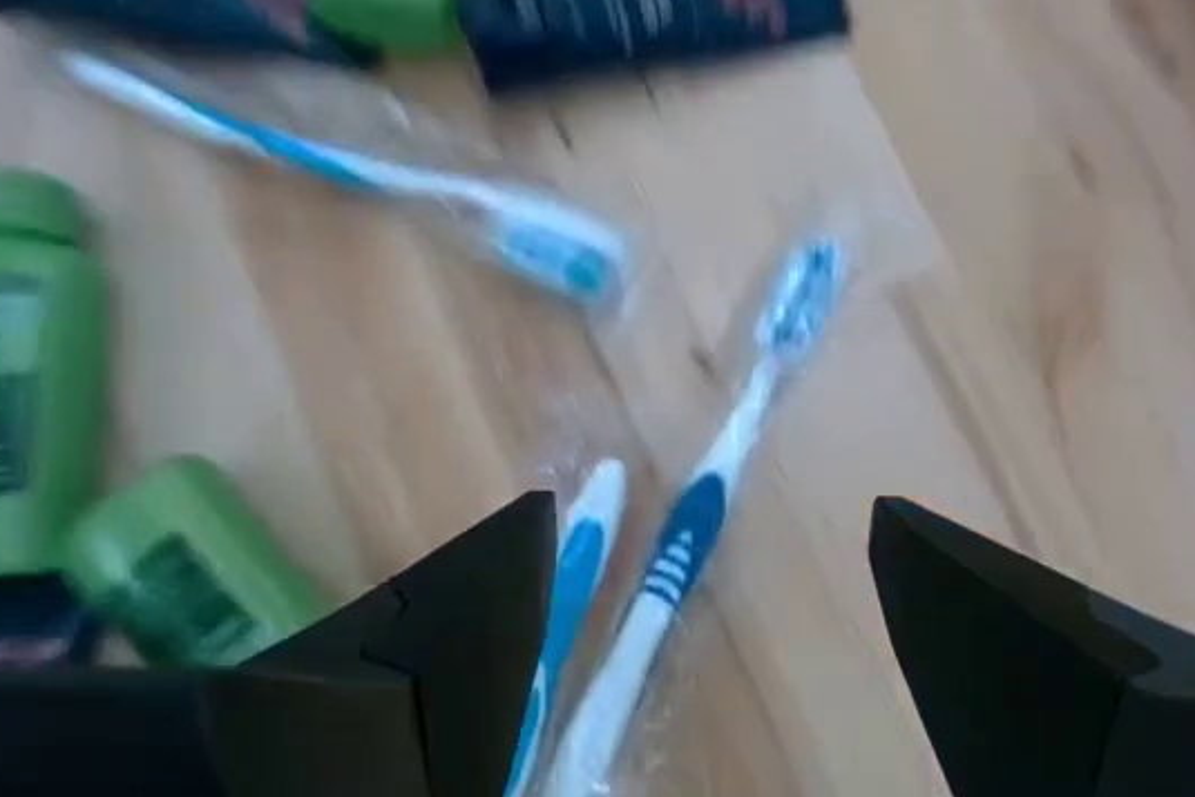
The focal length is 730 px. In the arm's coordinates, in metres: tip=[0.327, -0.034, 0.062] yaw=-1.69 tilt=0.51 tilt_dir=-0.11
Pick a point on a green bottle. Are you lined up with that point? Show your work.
Green bottle: pixel (16, 277)
Where the gripper would land: (692, 518)
Offset right in the picture ≈ -0.163 m
Offset up in the picture ≈ 0.057 m
Picture right, in the arm's axes = (cos(yaw), sin(yaw)) = (cos(-1.69), sin(-1.69)) = (-0.119, -0.993)
Picture up, in the arm's axes = (-sin(yaw), cos(yaw)) = (0.993, -0.119)
Move = offset right × picture right + offset up × picture up = -0.163 × (-0.119, -0.993) + 0.057 × (0.993, -0.119) = (0.076, 0.155) m
New position = tip + move = (0.327, -0.034) + (0.076, 0.155) = (0.403, 0.121) m
Length of the move = √(0.076² + 0.155²) = 0.173 m
Lined up (within 0.02 m)? 0.173 ≥ 0.02, so no
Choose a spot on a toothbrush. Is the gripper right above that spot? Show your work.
Toothbrush: pixel (807, 289)
Where the gripper would land: (692, 518)
Offset right in the picture ≈ 0.029 m
Offset up in the picture ≈ 0.057 m
Picture right, in the arm's axes = (cos(yaw), sin(yaw)) = (cos(-1.69), sin(-1.69)) = (-0.119, -0.993)
Picture up, in the arm's axes = (-sin(yaw), cos(yaw)) = (0.993, -0.119)
Move = offset right × picture right + offset up × picture up = 0.029 × (-0.119, -0.993) + 0.057 × (0.993, -0.119) = (0.053, -0.036) m
New position = tip + move = (0.327, -0.034) + (0.053, -0.036) = (0.380, -0.070) m
Length of the move = √(0.053² + (-0.036)²) = 0.064 m
Lined up (within 0.02 m)? 0.064 ≥ 0.02, so no
